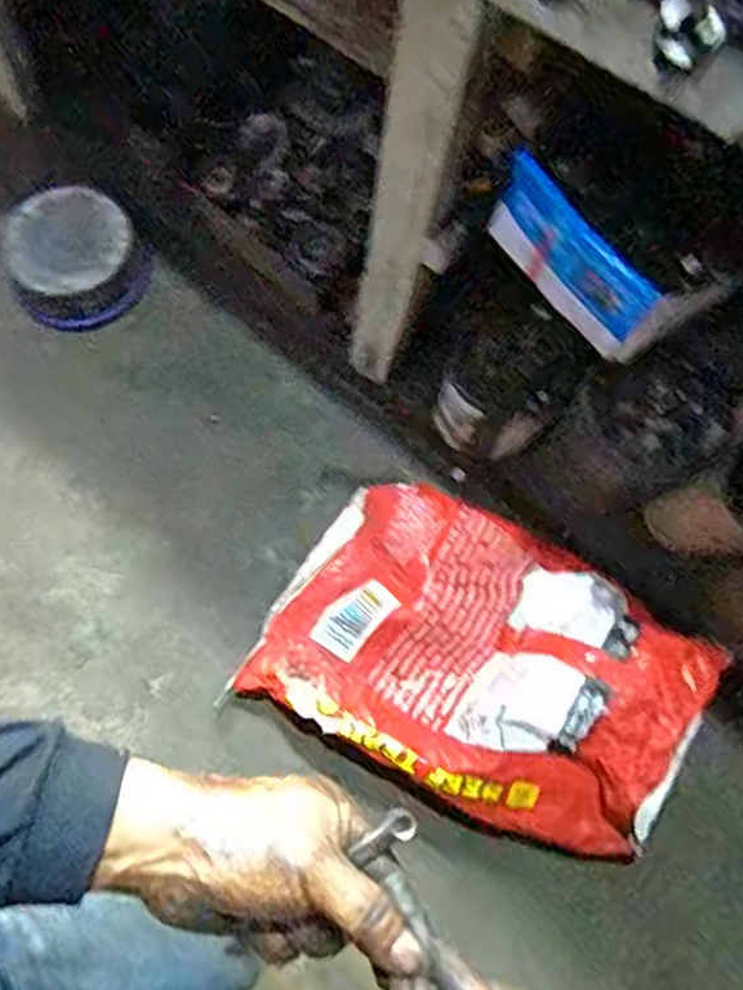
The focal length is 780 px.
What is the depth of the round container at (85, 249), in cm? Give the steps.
Opposite edges: (2, 257), (151, 257)
Actual span ≈ 24.3 cm
Span in pixels = 151 - 2 = 149 px
Distance = focal length · actual span / span in pixels = 780 · 24.3 / 149 = 127.2 cm
